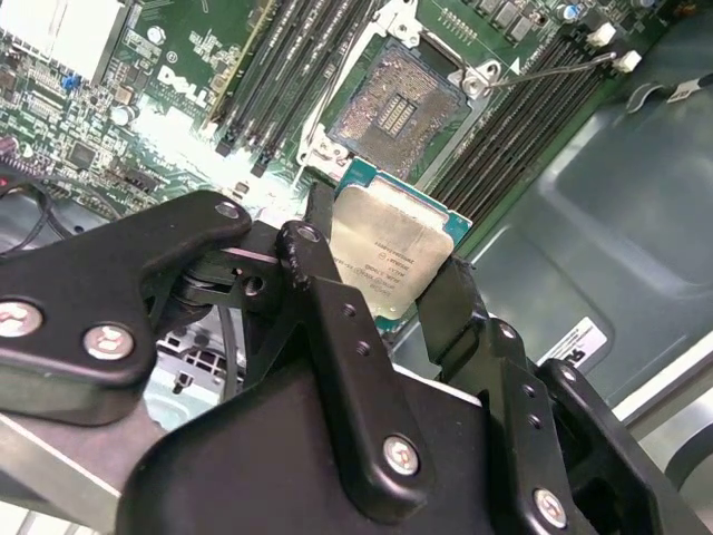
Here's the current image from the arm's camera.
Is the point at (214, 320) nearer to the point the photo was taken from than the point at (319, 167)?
no

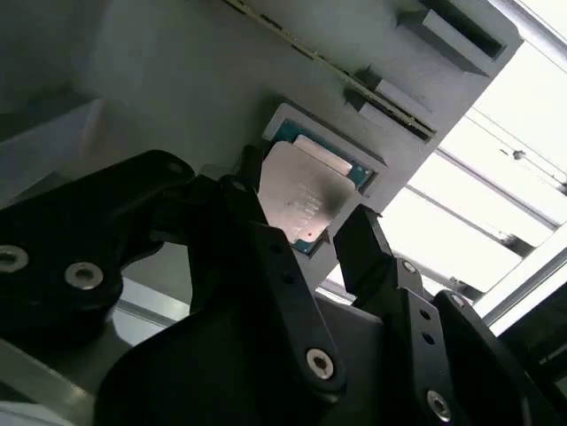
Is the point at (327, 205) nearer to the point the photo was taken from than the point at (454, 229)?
yes

